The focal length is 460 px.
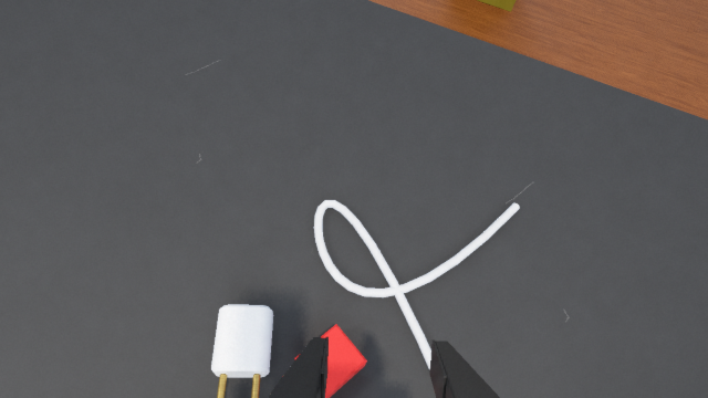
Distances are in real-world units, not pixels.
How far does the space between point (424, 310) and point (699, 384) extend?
183mm

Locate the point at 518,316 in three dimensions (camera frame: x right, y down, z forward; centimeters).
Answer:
(11.1, 8.0, 30.9)

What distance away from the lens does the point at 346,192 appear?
0.349m

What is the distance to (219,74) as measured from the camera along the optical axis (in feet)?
1.314

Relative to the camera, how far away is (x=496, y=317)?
0.308 meters

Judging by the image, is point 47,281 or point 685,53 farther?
point 685,53

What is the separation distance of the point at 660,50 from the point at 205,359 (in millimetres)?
2334

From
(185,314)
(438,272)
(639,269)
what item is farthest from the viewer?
(639,269)

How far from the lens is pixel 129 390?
0.265m

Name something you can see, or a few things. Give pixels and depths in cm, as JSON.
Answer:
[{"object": "charger", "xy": [242, 345], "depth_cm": 26.1}, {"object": "block", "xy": [341, 359], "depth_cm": 26.8}]

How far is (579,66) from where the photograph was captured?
1.876m

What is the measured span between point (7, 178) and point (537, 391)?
0.390 metres

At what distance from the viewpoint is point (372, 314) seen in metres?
0.301

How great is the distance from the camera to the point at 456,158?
37.5 cm

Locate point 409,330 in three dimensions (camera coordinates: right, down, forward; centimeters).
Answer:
(3.6, 8.5, 29.8)

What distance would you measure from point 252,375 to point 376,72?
0.278 meters

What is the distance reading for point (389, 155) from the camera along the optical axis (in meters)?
0.371

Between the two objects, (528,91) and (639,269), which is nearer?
(639,269)
